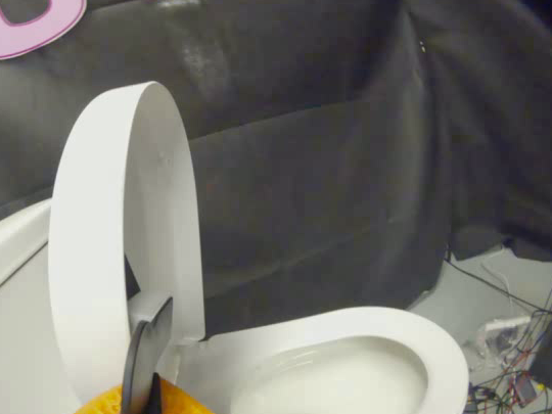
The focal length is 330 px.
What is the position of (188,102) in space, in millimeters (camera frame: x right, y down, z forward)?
(-157, -243, 631)

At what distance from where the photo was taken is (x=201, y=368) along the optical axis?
1.439ft

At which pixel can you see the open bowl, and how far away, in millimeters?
[325,395], 463 millimeters

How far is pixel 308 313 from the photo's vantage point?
86.3 centimetres

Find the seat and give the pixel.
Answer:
(443, 369)

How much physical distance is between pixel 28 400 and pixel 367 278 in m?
0.880

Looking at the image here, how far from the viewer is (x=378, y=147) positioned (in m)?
0.891

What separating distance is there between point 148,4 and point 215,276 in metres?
0.687

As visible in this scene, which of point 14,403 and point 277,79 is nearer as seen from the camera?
point 14,403

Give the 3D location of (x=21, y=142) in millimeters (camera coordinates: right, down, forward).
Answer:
(-437, -156, 469)

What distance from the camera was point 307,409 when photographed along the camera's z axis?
45.6 cm

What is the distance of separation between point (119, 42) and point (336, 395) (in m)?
0.806

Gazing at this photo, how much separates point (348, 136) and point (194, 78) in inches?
16.16

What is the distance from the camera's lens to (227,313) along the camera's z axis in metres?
0.755

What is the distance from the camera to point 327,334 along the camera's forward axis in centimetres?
46.4

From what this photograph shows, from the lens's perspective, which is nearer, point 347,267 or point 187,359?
point 187,359

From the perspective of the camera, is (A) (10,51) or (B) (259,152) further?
(B) (259,152)

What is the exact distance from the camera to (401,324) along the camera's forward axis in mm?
426

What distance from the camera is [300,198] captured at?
31.28 inches
